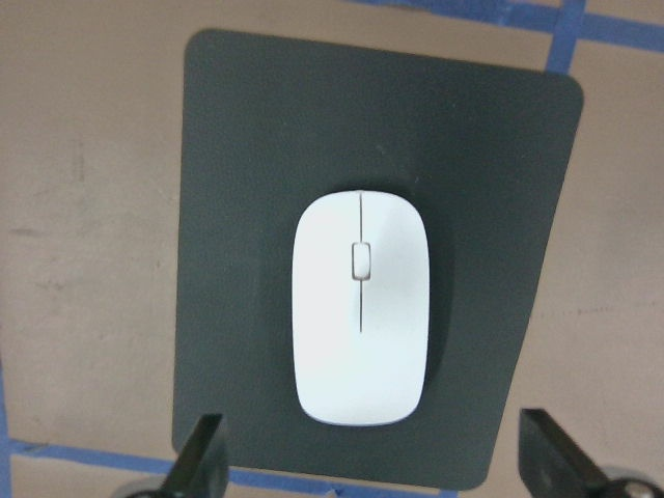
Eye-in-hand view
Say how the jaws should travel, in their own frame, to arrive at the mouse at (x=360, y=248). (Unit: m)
0.001 left, 0.054 up, 0.042 forward
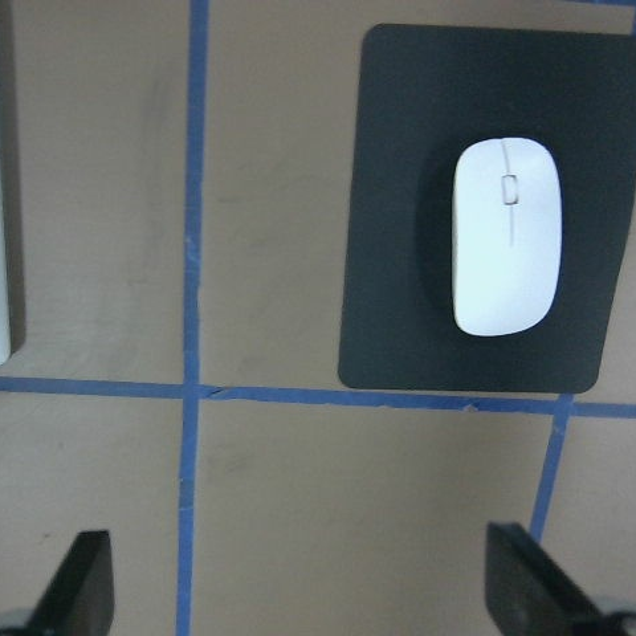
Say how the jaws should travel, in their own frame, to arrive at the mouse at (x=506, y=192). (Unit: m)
0.126 right, 0.105 up, 0.183 forward
